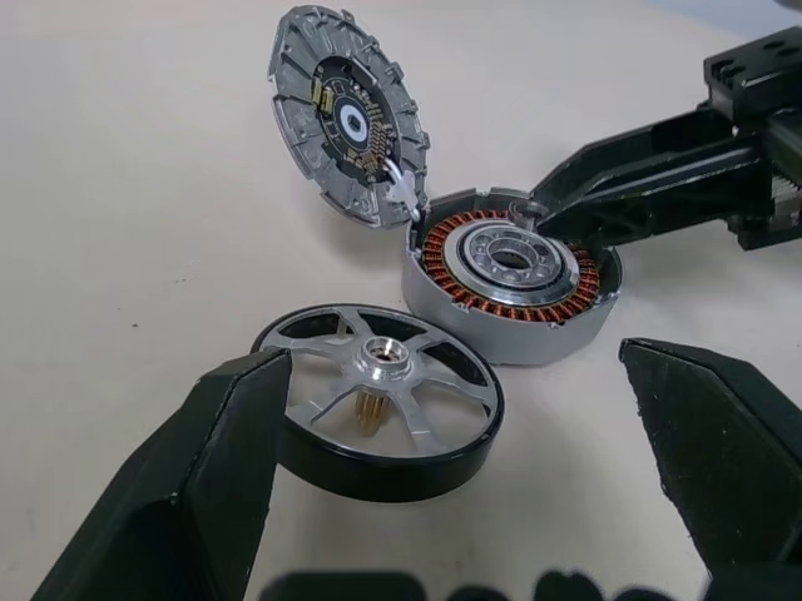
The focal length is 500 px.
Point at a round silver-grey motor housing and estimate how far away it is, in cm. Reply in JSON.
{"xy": [505, 338], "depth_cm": 17.4}
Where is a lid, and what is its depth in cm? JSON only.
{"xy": [346, 112], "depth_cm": 19.1}
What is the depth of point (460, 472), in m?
0.130
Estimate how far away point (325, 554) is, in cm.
13.4
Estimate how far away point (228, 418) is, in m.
0.070
